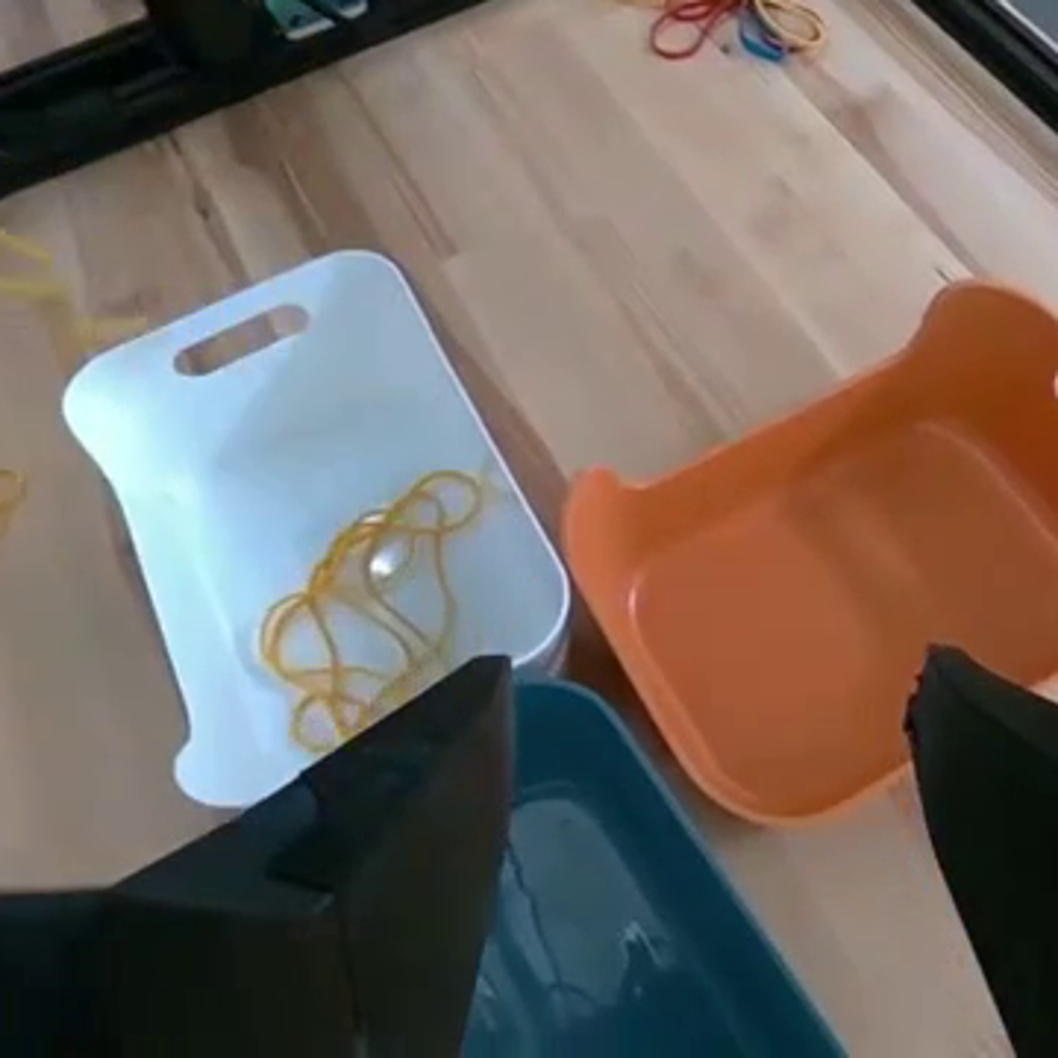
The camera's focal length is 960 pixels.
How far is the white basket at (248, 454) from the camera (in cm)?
39.6
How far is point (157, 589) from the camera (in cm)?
35.7
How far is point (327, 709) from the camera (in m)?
0.385
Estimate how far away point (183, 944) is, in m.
0.042
